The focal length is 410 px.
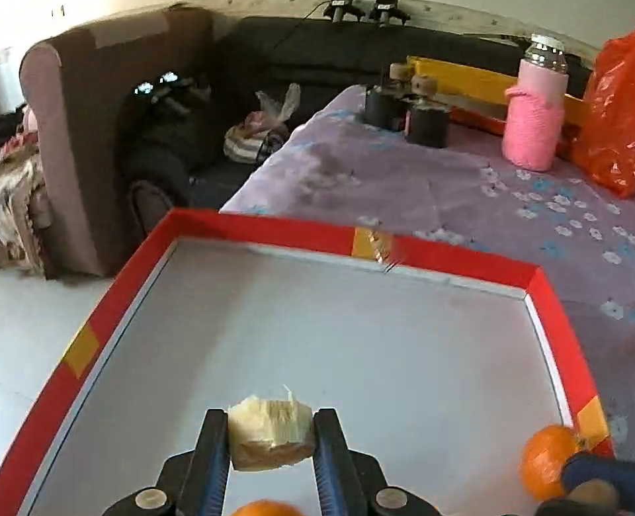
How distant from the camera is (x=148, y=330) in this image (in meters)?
0.210

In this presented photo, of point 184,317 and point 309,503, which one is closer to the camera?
point 309,503

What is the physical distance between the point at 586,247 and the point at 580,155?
247 mm

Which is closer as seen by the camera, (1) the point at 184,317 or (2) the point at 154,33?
(1) the point at 184,317

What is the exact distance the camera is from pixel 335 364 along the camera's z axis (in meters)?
0.205

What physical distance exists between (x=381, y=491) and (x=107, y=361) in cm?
16.7

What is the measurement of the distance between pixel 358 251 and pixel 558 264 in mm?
197

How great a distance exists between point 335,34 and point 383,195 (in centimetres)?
139.5

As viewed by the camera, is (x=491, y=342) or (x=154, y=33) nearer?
(x=491, y=342)

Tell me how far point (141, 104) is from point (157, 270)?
4.160ft

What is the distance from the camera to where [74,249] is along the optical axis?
1321 mm

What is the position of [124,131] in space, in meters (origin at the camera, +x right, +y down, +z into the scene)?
(-0.658, -0.465, 1.277)

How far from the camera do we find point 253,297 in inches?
9.45

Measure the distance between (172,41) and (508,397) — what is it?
5.536ft

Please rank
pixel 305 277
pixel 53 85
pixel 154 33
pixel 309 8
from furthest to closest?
pixel 309 8 → pixel 154 33 → pixel 53 85 → pixel 305 277

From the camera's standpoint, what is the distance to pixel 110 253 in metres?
1.382

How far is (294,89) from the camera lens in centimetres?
133.3

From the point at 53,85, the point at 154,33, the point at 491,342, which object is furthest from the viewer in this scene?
the point at 154,33

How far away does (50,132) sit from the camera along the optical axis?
3.438 feet

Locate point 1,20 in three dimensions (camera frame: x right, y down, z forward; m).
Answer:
(-1.989, -1.717, 1.762)

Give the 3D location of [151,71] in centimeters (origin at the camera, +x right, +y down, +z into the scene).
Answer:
(-59.0, -71.8, 132.4)

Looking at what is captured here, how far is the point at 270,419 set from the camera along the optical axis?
0.106 metres

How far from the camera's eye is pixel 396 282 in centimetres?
26.4
